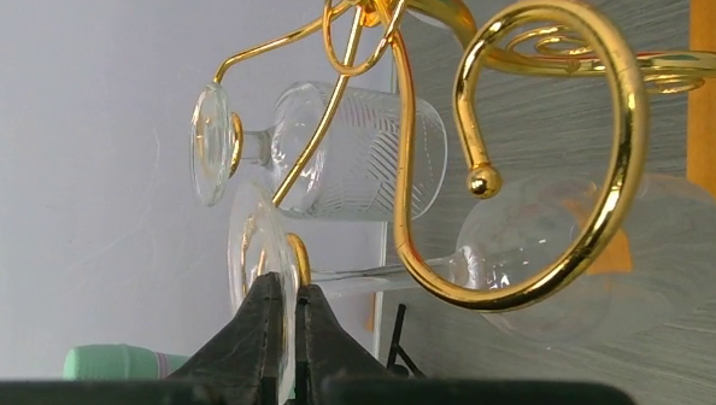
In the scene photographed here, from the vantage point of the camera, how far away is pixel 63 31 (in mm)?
585

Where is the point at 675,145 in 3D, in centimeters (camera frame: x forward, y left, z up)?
(40.8, -23.0, 4.1)

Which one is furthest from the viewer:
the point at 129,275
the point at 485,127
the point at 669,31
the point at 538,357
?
the point at 129,275

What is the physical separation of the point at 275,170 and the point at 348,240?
0.545 m

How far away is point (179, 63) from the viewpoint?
0.656 m

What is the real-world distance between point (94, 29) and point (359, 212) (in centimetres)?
50.2

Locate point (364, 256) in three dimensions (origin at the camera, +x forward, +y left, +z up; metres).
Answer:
(0.803, -0.008, -0.083)

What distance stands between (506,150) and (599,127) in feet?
0.330

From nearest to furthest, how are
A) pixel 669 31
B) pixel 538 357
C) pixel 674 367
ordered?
1. pixel 674 367
2. pixel 669 31
3. pixel 538 357

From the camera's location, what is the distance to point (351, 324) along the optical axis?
30.97 inches

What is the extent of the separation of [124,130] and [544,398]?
665mm

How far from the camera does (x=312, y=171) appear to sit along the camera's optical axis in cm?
24.0

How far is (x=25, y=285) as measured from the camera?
1.831 ft

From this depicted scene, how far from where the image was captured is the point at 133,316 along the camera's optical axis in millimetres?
621

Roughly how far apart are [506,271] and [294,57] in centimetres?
62.8

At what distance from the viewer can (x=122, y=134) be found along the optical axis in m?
0.619

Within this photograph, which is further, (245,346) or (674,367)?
(674,367)

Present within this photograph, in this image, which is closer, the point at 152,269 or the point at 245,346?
the point at 245,346

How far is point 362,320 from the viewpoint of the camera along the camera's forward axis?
2.597 feet

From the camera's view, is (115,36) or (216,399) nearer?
(216,399)

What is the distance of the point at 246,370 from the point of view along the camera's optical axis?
0.081 metres

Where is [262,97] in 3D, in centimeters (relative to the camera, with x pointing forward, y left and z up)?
(71.7, 13.3, 14.4)

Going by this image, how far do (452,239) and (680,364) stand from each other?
25.9cm
